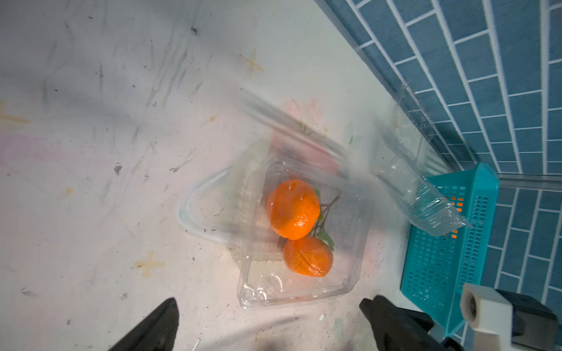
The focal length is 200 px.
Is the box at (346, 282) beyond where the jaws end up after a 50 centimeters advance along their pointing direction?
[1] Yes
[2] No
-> 2
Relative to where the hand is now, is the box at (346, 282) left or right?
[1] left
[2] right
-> 2
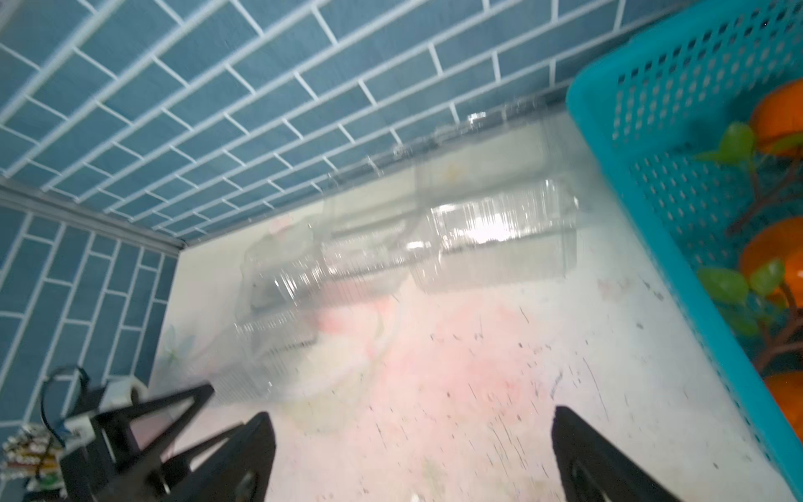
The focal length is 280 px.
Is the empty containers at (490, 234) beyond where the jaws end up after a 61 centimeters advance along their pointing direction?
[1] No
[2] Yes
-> 1
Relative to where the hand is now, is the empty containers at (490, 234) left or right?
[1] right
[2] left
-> 1
